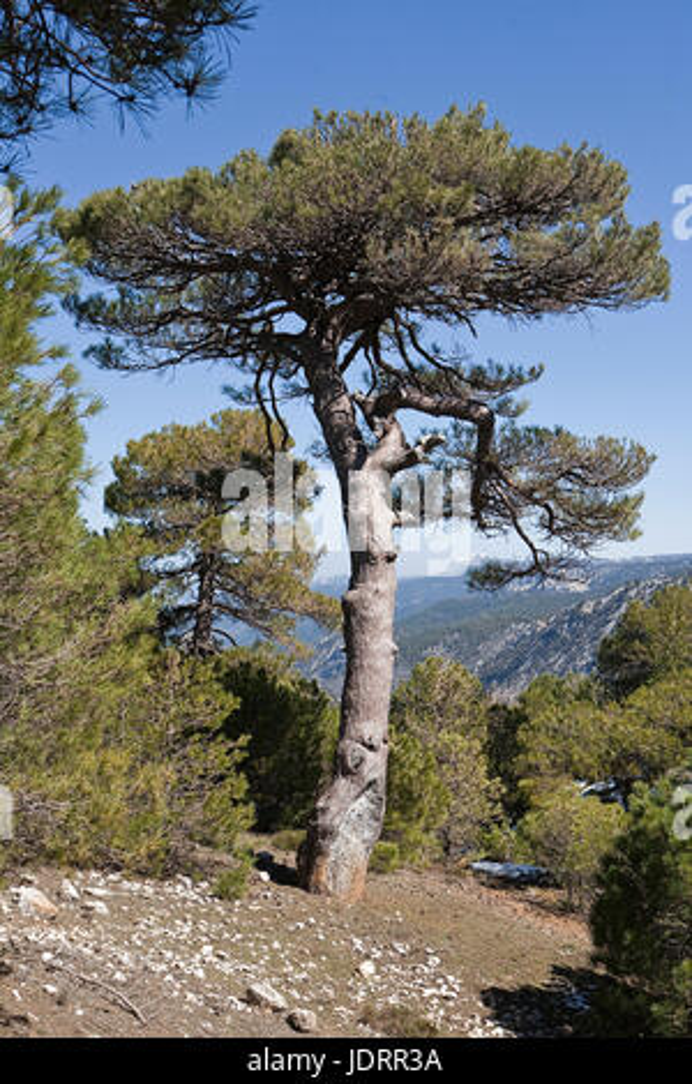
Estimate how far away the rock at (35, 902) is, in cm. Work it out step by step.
Edges: (18, 896), (57, 908)
Physical size ≈ 26.3 cm
Apparent size = √((57 - 18)² + (908 - 896)²) = 41 px
Focal length ≈ 800 px
Distance = focal length · physical size / apparent size = 800 · 26.3 / 41 = 513.2 cm
